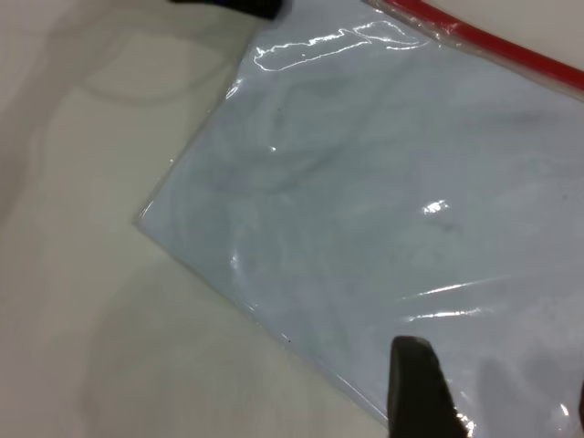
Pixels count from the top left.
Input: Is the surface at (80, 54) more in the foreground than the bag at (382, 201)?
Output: no
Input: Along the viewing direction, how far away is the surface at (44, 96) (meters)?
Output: 0.479 m
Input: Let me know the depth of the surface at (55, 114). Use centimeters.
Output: 47.0 cm
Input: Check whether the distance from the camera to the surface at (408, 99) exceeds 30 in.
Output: no
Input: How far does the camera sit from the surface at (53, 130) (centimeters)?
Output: 46.5 cm
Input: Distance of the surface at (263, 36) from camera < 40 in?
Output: yes
